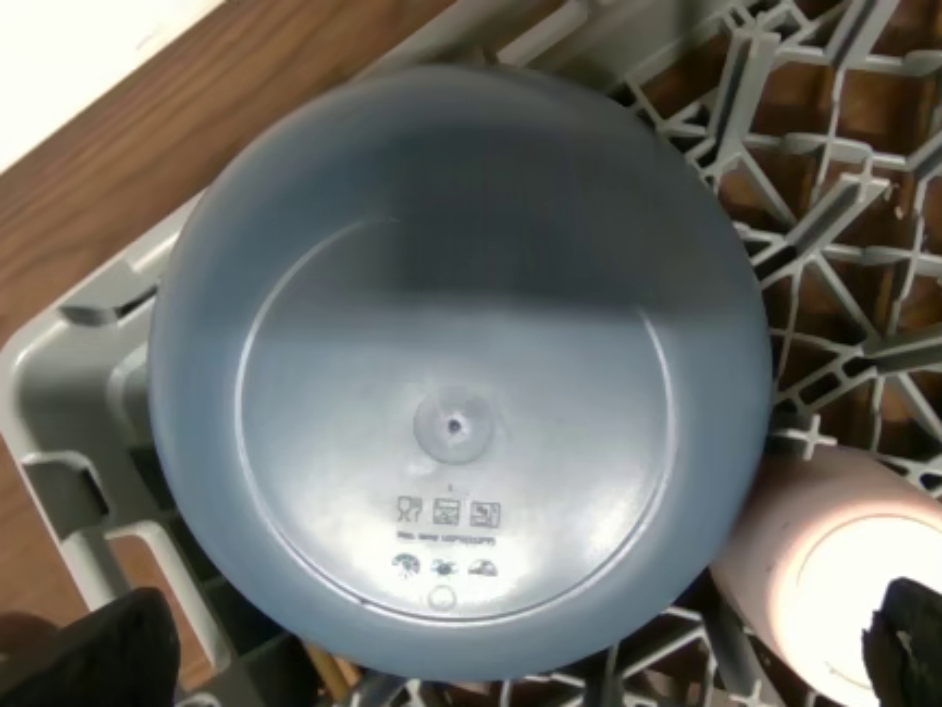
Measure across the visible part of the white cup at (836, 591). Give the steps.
Physical size ≈ 5.6 cm
Endpoints: (776, 652), (929, 498)
Size in the image = √((929 - 776)² + (652 - 498)²) = 217 px
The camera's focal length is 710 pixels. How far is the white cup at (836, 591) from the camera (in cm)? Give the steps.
Distance = focal length · physical size / size in the image = 710 · 5.6 / 217 = 18.3 cm
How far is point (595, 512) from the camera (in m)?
0.195
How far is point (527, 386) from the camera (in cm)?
18.8
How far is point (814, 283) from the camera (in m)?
0.274
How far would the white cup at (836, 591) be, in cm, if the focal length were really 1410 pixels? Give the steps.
Distance = focal length · physical size / size in the image = 1410 · 5.6 / 217 = 36.4 cm
